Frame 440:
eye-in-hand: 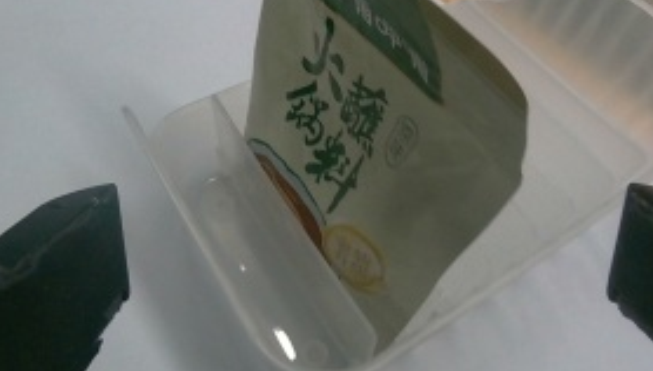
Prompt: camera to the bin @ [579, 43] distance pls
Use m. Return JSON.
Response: {"result_m": 0.271}

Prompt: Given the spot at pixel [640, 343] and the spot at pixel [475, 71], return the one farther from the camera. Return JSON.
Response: {"result": "spot at pixel [640, 343]"}

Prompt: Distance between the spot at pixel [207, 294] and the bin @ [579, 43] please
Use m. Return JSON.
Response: {"result_m": 0.231}

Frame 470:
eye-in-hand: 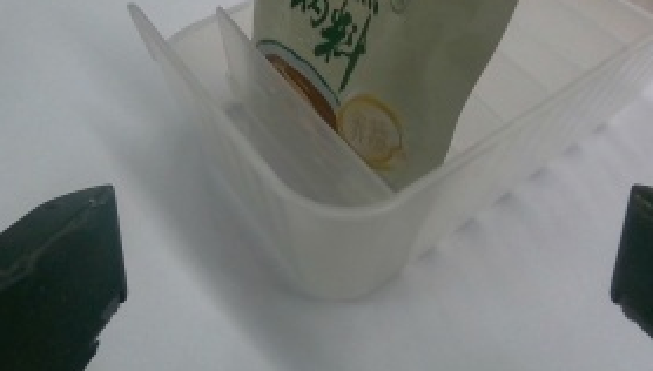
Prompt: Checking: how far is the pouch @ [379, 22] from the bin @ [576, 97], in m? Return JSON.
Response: {"result_m": 0.076}

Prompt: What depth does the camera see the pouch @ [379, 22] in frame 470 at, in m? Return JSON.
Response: {"result_m": 0.156}

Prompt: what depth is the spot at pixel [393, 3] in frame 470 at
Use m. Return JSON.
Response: {"result_m": 0.149}

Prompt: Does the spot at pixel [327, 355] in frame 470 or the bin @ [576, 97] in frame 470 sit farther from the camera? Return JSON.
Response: {"result": "spot at pixel [327, 355] in frame 470"}

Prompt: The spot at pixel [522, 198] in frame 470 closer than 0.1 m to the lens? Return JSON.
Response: {"result": false}

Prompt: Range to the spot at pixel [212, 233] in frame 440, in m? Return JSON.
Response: {"result_m": 0.259}

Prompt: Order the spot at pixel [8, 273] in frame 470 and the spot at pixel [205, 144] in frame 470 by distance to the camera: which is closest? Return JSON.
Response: {"result": "spot at pixel [8, 273] in frame 470"}

